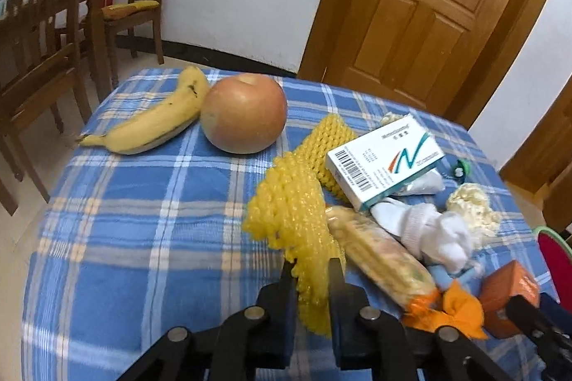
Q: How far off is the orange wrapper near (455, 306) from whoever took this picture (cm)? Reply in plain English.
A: That's 15.0 cm.
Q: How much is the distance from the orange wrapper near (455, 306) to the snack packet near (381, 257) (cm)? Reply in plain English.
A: roughly 7.3 cm
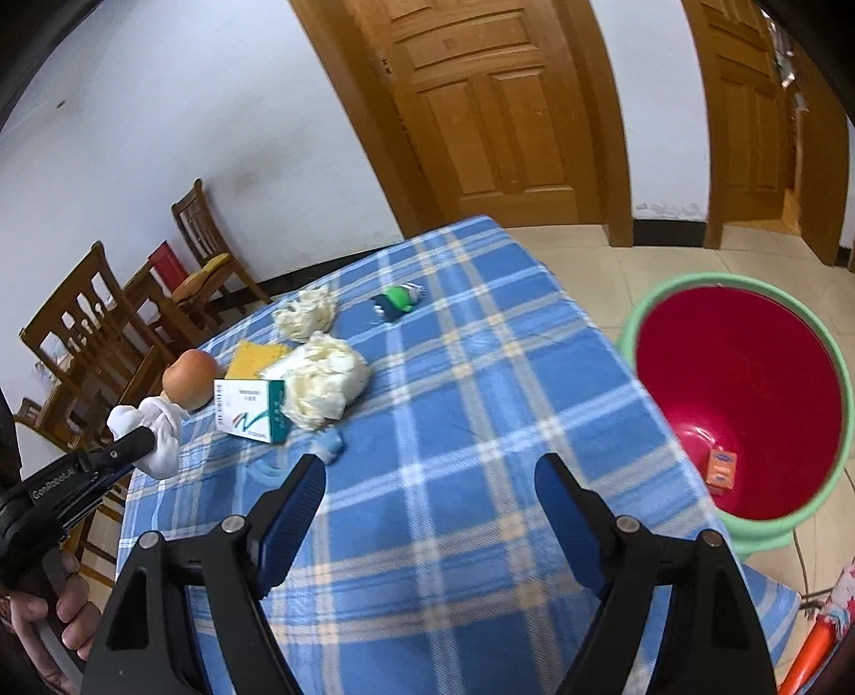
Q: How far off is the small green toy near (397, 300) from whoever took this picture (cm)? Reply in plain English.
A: That's 29.0 cm.
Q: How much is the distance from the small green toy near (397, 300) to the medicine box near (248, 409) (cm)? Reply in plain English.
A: roughly 16.2 cm
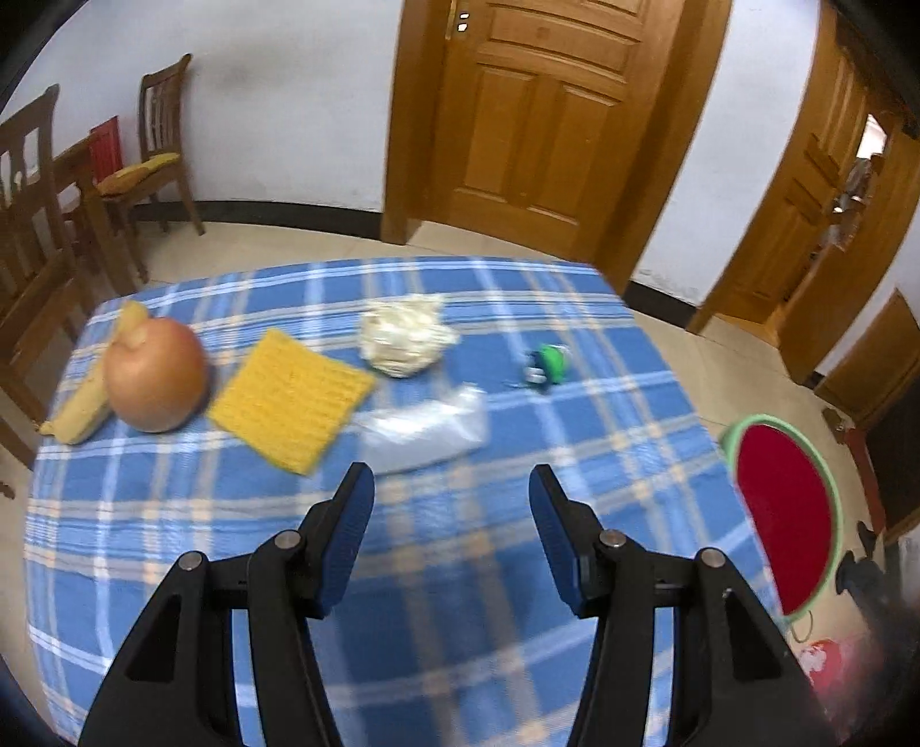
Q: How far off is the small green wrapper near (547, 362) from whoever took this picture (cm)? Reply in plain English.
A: That's 23.3 cm.
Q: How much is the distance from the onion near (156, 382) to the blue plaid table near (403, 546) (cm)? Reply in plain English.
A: roughly 16.1 cm
